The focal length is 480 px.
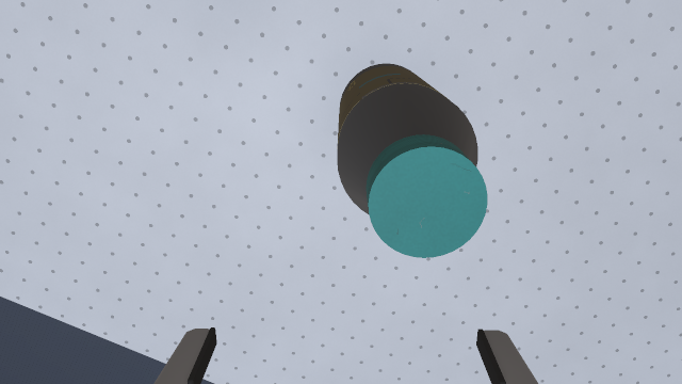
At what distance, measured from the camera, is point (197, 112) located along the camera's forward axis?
0.25m

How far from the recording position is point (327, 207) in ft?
0.88

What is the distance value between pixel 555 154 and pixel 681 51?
7.5 cm

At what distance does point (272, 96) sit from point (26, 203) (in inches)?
5.95

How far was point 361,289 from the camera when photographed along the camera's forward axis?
285 millimetres

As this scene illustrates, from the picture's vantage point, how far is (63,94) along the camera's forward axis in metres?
0.25

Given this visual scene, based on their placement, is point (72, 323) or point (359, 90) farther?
point (72, 323)

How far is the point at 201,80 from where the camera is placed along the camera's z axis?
0.24 meters

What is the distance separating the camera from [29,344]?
4.186ft

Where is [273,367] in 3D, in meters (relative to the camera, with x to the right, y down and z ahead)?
(-0.043, 0.110, 0.304)

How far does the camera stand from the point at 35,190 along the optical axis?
265mm

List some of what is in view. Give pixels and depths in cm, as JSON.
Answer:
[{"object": "bottle", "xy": [412, 171], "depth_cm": 11.9}]

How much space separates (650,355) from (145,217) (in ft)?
1.03

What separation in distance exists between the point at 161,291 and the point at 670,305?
30.3 centimetres

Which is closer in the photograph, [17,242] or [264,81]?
[264,81]

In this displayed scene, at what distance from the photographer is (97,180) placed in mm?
263

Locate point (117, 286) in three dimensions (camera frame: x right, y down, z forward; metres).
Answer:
(-0.132, 0.056, 0.285)

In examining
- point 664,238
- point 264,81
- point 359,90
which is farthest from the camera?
point 664,238
